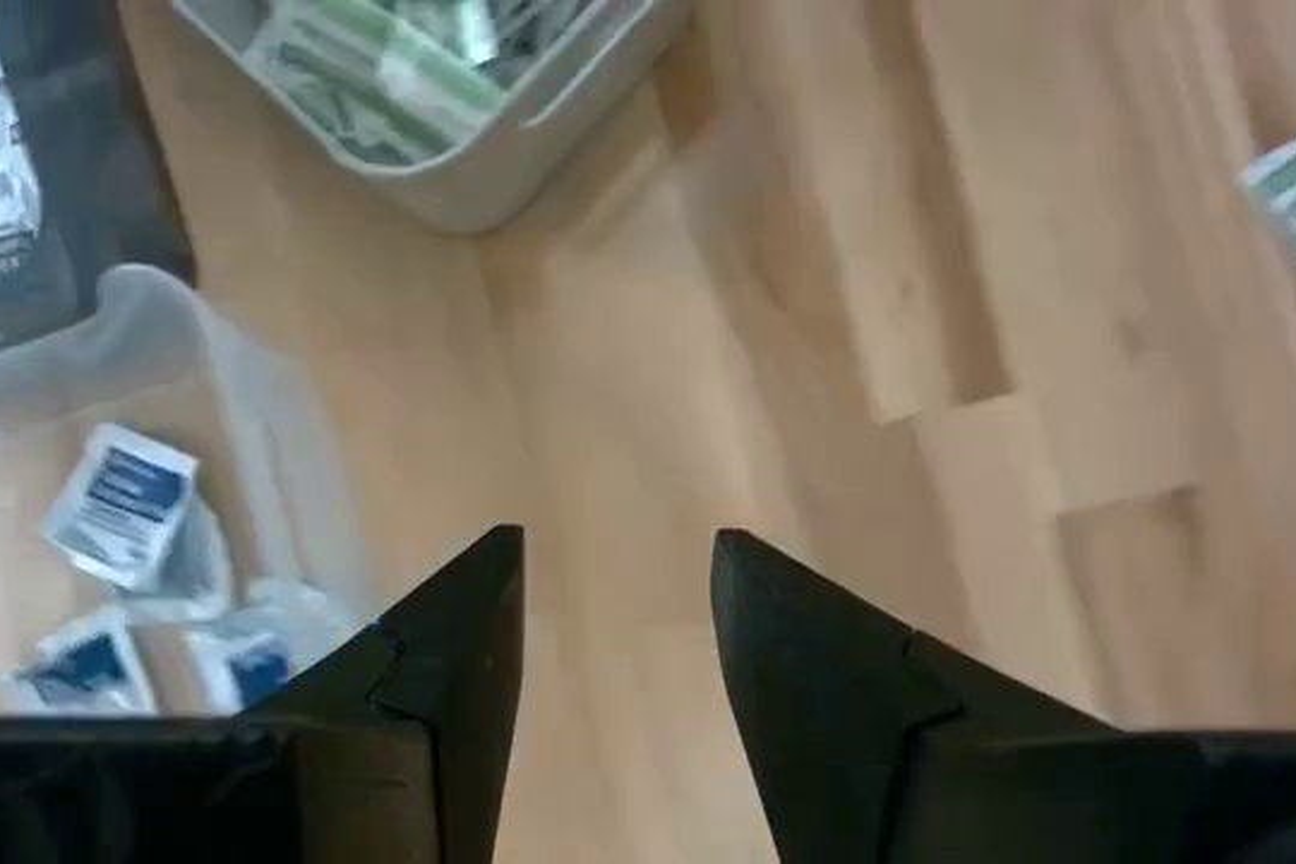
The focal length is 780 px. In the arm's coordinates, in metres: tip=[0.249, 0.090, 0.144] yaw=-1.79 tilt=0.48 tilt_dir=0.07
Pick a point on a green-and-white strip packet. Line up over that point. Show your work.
Green-and-white strip packet: pixel (1285, 178)
Going straight down, the gripper lands at: (664, 544)
Gap right in the image ≈ 0.193 m
Gap up in the image ≈ 0.112 m
Image right, in the arm's axes = (cos(yaw), sin(yaw)) = (cos(-1.79), sin(-1.79)) = (-0.217, -0.976)
Image up, in the arm's axes = (-sin(yaw), cos(yaw)) = (0.976, -0.217)
Move = gap right × image right + gap up × image up = 0.193 × (-0.217, -0.976) + 0.112 × (0.976, -0.217) = (0.067, -0.213) m
Goal = tip + move = (0.249, 0.090) + (0.067, -0.213) = (0.316, -0.123) m
Distance to move = √(0.067² + (-0.213)²) = 0.223 m
Lined up to begin with (within 0.02 m)? 0.223 ≥ 0.02, so no
